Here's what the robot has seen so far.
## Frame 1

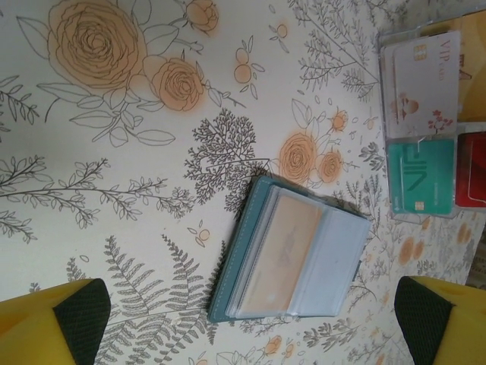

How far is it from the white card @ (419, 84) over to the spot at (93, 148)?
Around 26.4 centimetres, point to point.
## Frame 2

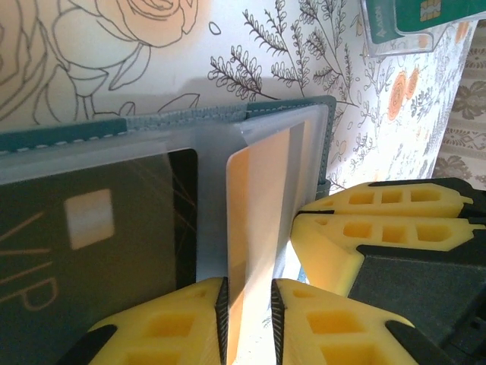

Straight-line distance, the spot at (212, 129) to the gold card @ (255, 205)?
About 2.7 centimetres.
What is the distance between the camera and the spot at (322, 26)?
Close to 12.2 centimetres.
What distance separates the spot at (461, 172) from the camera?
Somewhere near 57.7 centimetres.
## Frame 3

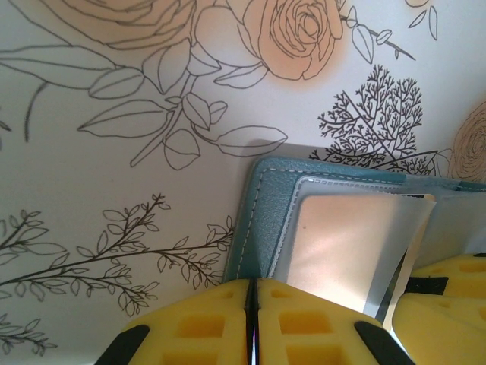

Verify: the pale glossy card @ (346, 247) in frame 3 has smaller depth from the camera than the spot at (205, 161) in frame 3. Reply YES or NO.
NO.
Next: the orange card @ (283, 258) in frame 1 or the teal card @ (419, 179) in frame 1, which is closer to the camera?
The orange card is closer.
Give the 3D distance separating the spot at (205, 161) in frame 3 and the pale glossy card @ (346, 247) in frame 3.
Looks like 6.0 centimetres.
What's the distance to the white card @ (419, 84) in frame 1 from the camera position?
Close to 25.7 centimetres.
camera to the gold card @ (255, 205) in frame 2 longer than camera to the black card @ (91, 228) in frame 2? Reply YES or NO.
YES.
